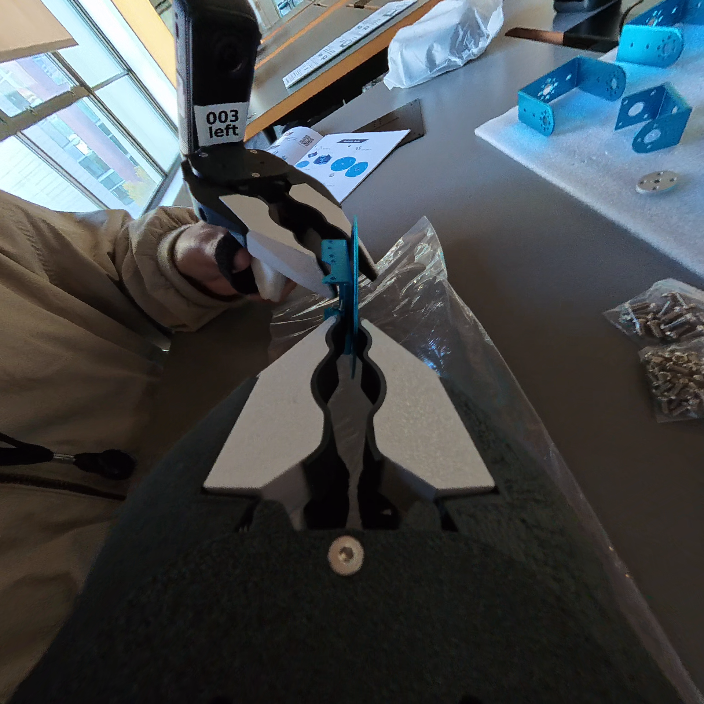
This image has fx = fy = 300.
From the camera's viewpoint, the closer of pixel <416, 364> and pixel <182, 146> is pixel <416, 364>.
Of the two, pixel <630, 45> and pixel <431, 303>, the farther is pixel <630, 45>.
The depth of pixel <62, 579> exceeds that of pixel <556, 495> by 14.8 cm.
The camera sees pixel <663, 389> at a depth of 13.9 cm.
